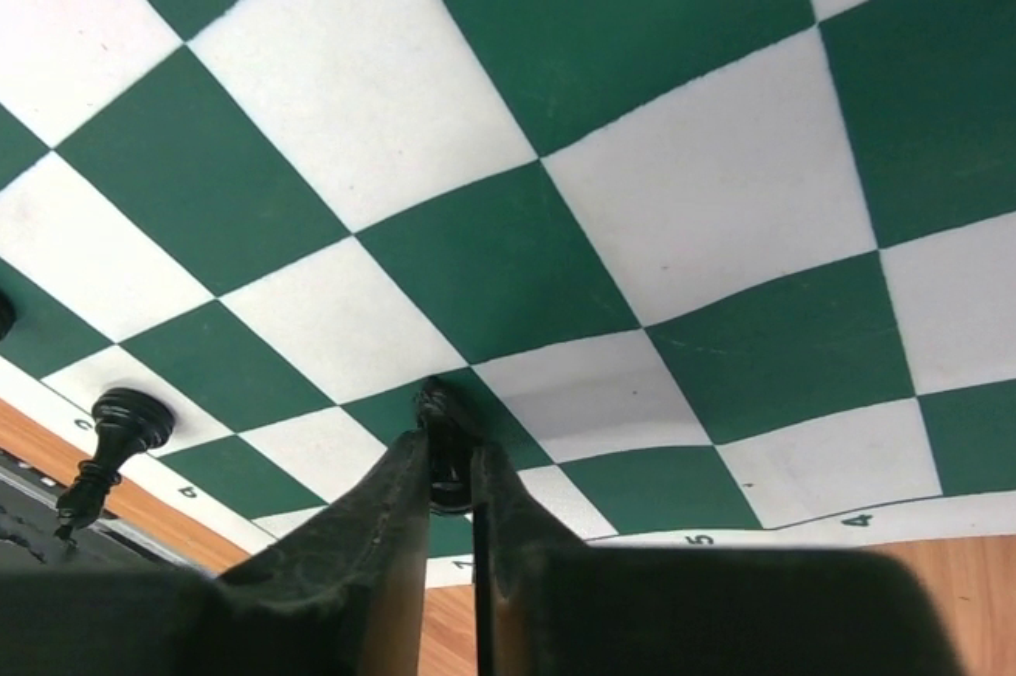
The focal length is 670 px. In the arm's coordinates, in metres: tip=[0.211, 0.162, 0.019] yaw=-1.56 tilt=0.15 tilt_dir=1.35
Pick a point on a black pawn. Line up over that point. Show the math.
Black pawn: pixel (134, 419)
Spot straight below the gripper: (455, 426)
Offset right in the picture ~ -0.080 m
Offset up in the picture ~ -0.005 m
Picture right, in the arm's axes = (cos(yaw), sin(yaw)) = (cos(-1.56), sin(-1.56)) = (0.011, -1.000)
Picture up, in the arm's axes = (-sin(yaw), cos(yaw)) = (1.000, 0.011)
Move = offset right * picture right + offset up * picture up = -0.080 * (0.011, -1.000) + (-0.005) * (1.000, 0.011) = (-0.006, 0.080) m
Target = tip + move = (0.211, 0.162) + (-0.006, 0.080) = (0.205, 0.242) m
Length of the move = sqrt((-0.006)**2 + 0.080**2) = 0.080 m
Lined up before the move (within 0.02 m)? 0.080 >= 0.02, so no
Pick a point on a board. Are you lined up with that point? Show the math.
Board: pixel (742, 228)
Spot straight below the gripper: (455, 426)
Offset right in the picture ~ 0.047 m
Offset up in the picture ~ 0.062 m
Picture right, in the arm's axes = (cos(yaw), sin(yaw)) = (cos(-1.56), sin(-1.56)) = (0.011, -1.000)
Picture up, in the arm's axes = (-sin(yaw), cos(yaw)) = (1.000, 0.011)
Move = offset right * picture right + offset up * picture up = 0.047 * (0.011, -1.000) + 0.062 * (1.000, 0.011) = (0.063, -0.046) m
Target = tip + move = (0.211, 0.162) + (0.063, -0.046) = (0.274, 0.116) m
Length of the move = sqrt(0.063**2 + (-0.046)**2) = 0.078 m
Lined up (within 0.02 m)? 0.078 >= 0.02, so no
